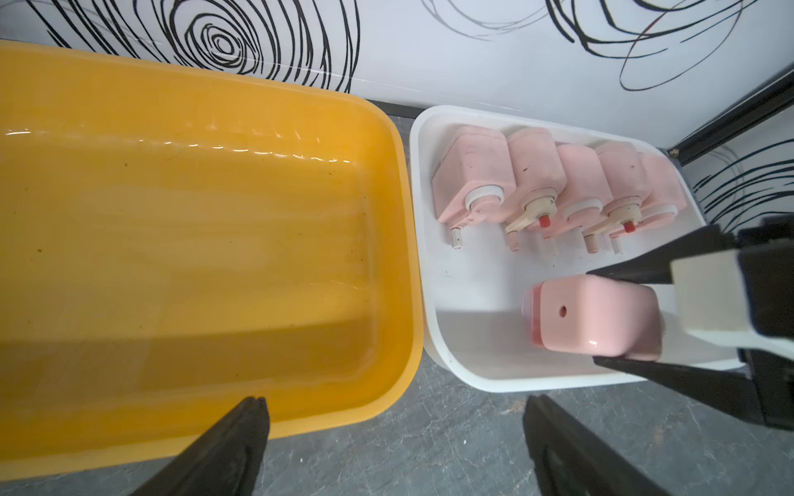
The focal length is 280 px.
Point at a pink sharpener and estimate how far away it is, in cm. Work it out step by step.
Location: (596, 316)
Opposite edges: (590, 355), (596, 275)
Size in pixels = sqrt((596 - 590)^2 + (355 - 275)^2) = 80 px
Actual size ≈ 5.3 cm
Depth = focal length * actual size / size in pixels = 280 * 5.3 / 80 = 18.6 cm
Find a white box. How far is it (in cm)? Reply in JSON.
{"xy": [515, 380], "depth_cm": 19.9}
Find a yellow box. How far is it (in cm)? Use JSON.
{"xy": [192, 223], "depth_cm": 24.5}
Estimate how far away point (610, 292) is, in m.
0.198
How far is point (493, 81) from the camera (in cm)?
37.9
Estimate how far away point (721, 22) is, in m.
0.338
